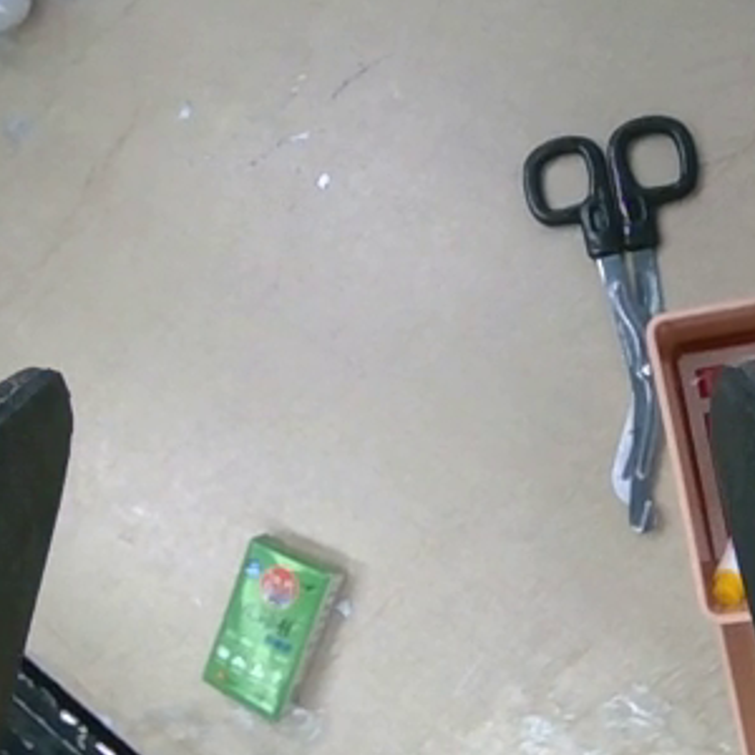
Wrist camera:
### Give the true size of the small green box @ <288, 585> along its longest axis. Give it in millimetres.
57

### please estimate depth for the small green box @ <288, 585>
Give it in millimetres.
402

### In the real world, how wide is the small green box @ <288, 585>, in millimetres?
35

